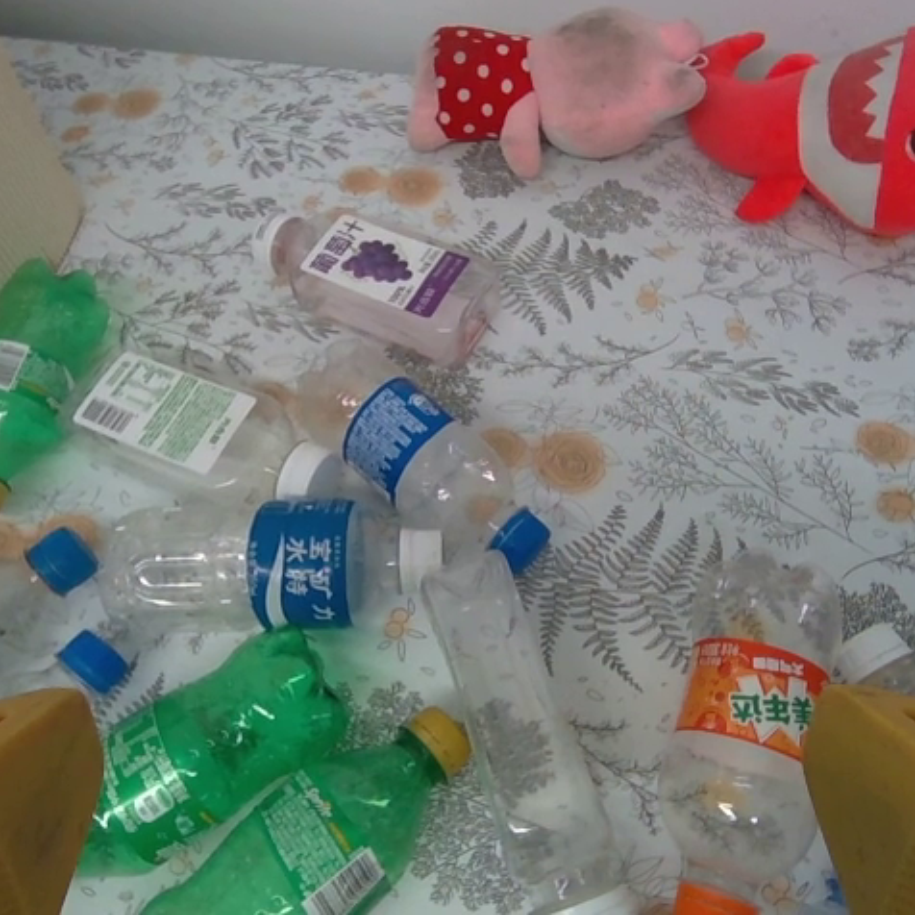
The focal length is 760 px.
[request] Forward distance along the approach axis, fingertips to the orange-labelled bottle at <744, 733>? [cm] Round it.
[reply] 15 cm
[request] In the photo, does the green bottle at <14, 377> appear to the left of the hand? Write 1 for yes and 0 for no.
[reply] 1
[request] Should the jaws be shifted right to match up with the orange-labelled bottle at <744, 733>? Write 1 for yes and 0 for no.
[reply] 1
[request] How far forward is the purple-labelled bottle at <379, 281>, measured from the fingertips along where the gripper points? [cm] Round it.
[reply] 38 cm
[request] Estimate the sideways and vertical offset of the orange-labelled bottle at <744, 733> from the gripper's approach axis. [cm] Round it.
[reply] Right by 12 cm and down by 16 cm
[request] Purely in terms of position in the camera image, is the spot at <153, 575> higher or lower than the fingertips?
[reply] Higher
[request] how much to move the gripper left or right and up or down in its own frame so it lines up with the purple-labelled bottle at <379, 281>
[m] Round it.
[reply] Left by 0.04 m and down by 0.04 m
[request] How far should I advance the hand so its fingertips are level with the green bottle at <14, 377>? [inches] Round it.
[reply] 13 in
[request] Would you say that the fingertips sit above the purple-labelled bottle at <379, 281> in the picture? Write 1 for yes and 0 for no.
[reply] 0
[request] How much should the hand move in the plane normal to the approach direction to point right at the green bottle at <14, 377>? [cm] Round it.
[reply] Left by 24 cm and down by 7 cm
